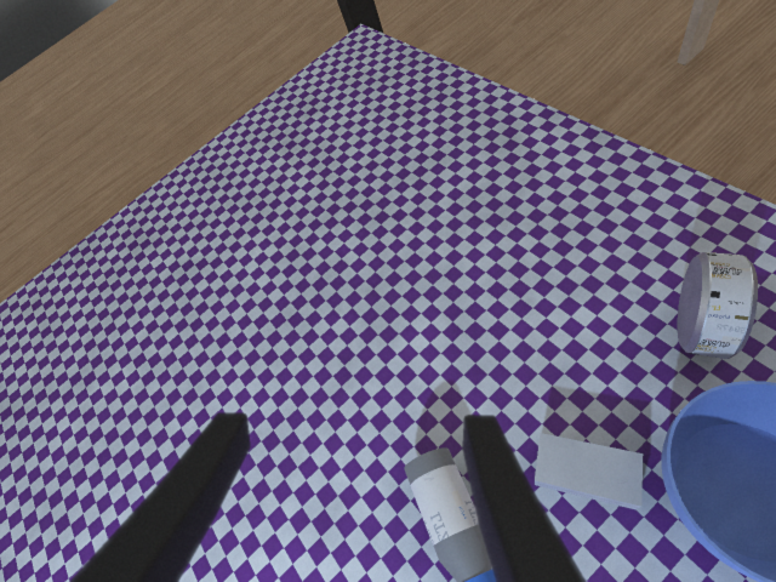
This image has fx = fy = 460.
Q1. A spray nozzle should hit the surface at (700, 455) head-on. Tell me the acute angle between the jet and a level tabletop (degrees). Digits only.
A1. 90

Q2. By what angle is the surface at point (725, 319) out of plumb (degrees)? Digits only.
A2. 47

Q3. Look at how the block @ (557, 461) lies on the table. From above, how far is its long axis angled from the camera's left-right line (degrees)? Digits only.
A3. 16

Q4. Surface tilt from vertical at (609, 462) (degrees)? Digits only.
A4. 90

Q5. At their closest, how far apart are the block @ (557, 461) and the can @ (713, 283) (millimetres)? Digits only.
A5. 93

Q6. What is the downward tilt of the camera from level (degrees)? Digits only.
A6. 56

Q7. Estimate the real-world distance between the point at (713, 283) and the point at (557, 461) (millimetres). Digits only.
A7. 182

